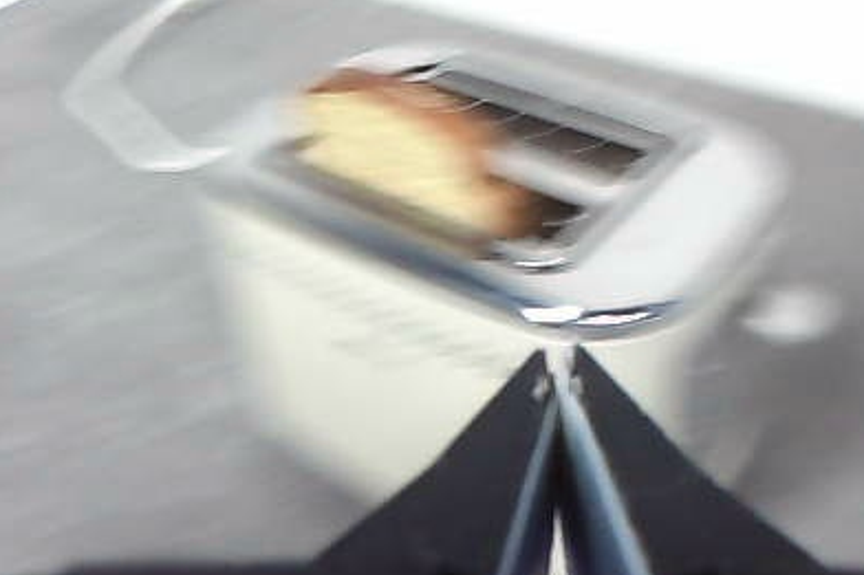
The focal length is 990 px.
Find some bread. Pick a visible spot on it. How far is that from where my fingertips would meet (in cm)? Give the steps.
Where the fingertips would meet: at (567, 420), depth ≈ 12.3 cm
Bread: at (406, 142), depth ≈ 40.0 cm
Forward = object depth - fingertip depth = 40.0 - 12.3 = 27.7 cm
Right of the fingertips ≈ -6.3 cm
Down from the fingertips ≈ -4.6 cm
Distance = √(forward² + right² + down²) = √(27.7² + (-6.3)² + (-4.6)²) = 28.8 cm
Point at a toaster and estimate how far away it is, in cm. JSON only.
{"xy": [378, 327], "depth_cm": 42.0}
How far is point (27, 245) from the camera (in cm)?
70.1
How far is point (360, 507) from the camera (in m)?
0.510
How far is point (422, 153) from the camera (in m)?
0.398
